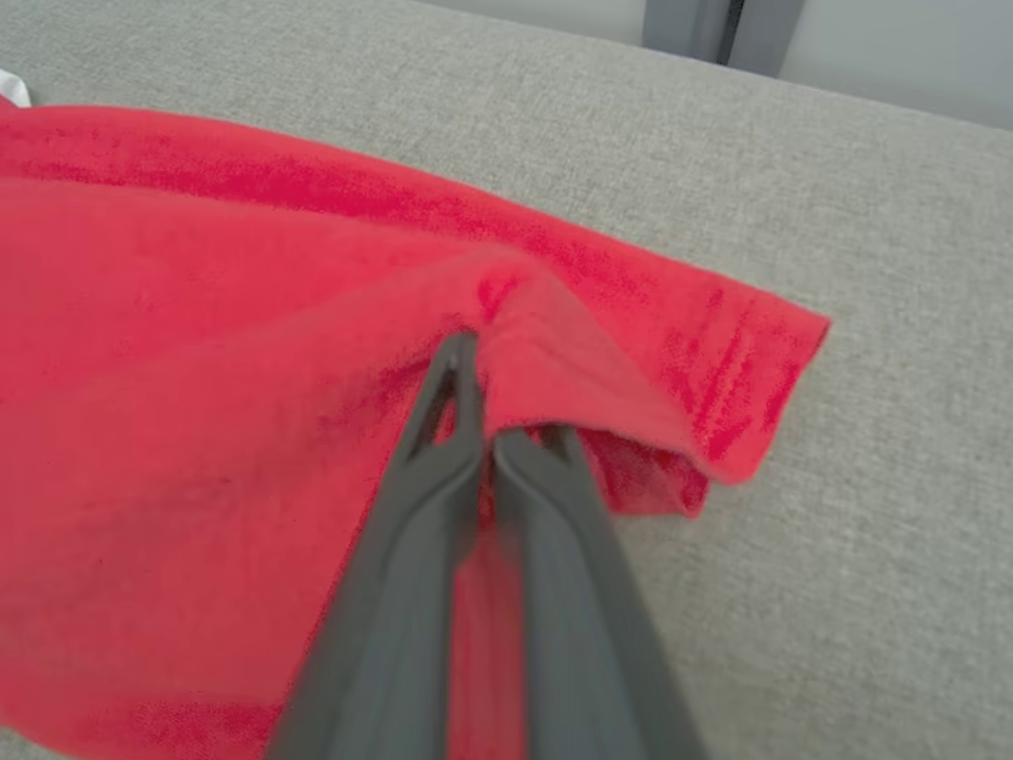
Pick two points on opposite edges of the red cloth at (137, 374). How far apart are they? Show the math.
True size ≈ 15.7 cm
Opposite edges: (18, 731), (222, 122)
Size in pixels = √((222 - 18)² + (731 - 122)²) = 642 px
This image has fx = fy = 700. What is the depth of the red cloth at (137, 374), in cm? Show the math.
Depth = focal length × true size / size in pixels = 700 × 15.7 / 642 = 17.1 cm
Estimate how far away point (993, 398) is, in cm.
17.4
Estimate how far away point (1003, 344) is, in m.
0.182
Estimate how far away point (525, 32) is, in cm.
28.1
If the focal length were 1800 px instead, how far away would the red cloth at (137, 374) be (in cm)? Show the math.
Depth = focal length × true size / size in pixels = 1800 × 15.7 / 642 = 44.0 cm
